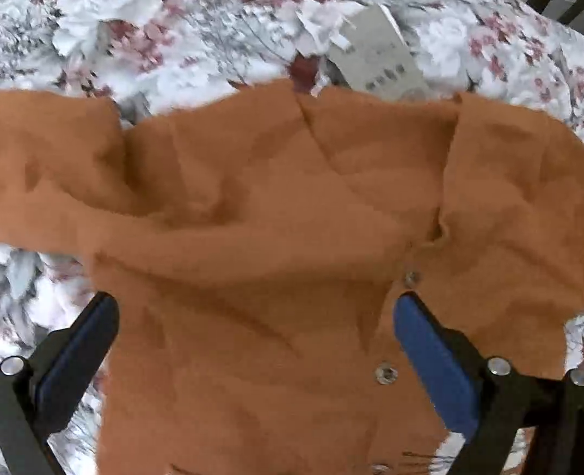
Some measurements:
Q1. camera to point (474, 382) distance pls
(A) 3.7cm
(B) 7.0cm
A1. (B) 7.0cm

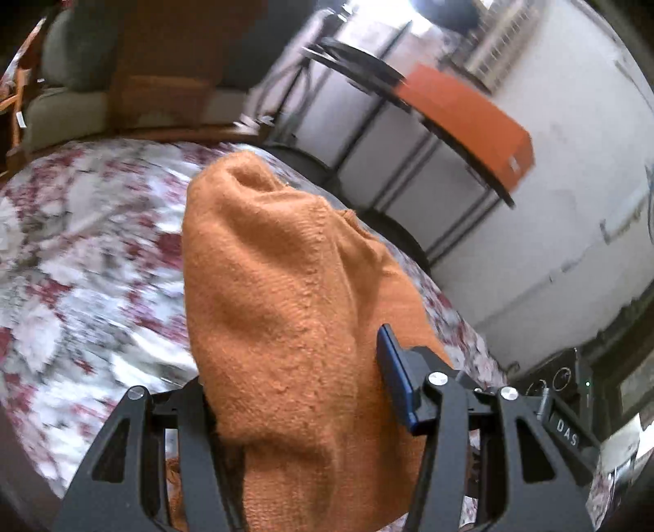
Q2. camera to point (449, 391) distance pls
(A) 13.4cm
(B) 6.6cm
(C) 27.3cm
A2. (B) 6.6cm

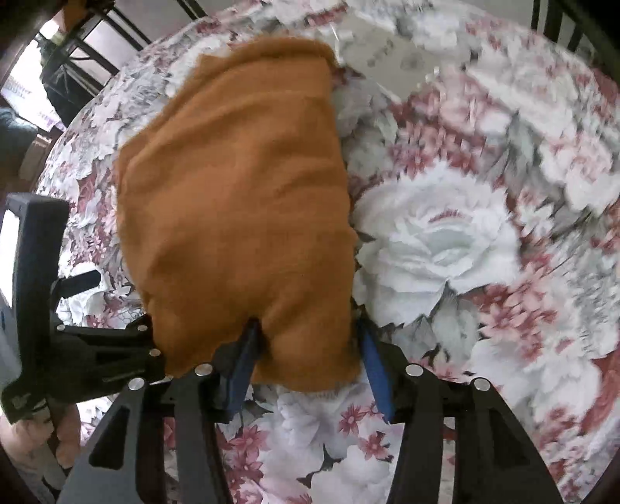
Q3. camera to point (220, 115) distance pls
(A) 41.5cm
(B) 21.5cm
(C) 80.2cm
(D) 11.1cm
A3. (D) 11.1cm

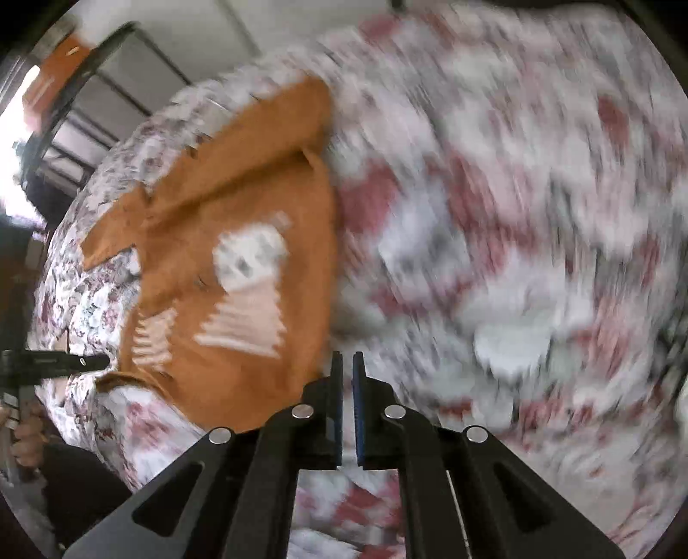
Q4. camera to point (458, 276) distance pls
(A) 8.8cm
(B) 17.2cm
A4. (B) 17.2cm

